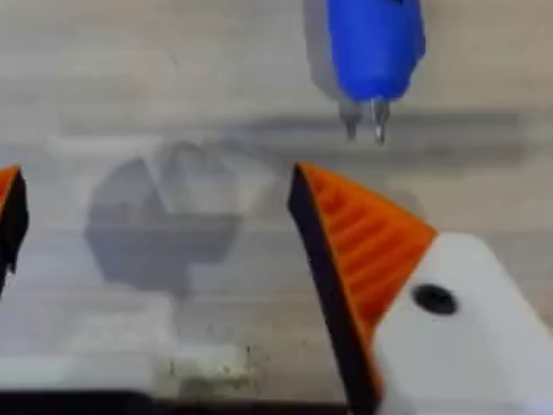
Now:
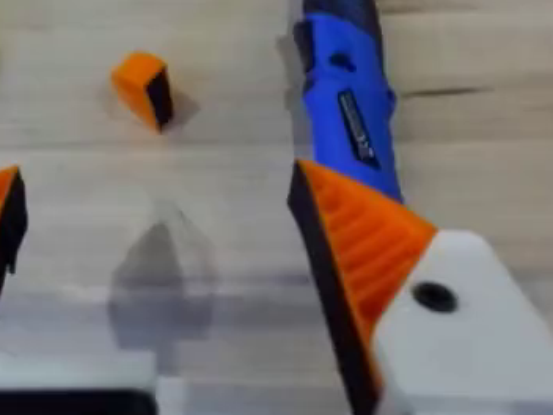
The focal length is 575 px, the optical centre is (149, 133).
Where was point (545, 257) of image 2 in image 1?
out of view
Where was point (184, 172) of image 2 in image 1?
[177, 15]
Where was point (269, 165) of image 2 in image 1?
[275, 7]
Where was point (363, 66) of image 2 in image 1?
out of view
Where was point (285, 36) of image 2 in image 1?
out of view
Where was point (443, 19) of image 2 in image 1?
out of view
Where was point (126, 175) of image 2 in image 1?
[112, 19]
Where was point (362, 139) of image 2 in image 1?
out of view
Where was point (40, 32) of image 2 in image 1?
out of view
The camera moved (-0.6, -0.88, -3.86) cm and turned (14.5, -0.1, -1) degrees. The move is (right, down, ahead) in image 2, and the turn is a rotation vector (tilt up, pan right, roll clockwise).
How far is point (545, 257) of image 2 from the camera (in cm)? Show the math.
In image 1: out of view, so can't triangulate
Depth ≈ 35.2 cm
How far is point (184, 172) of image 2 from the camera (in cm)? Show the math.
In image 1: (177, 15)
Lens distortion: small
With the camera's turn undone = (177, 15) rotated by (-14.5, 0.1, 1) degrees = (178, 163)
Parallax in y = 163 - 172 = -9 px, too small to triangulate
Depth ≈ 38.9 cm
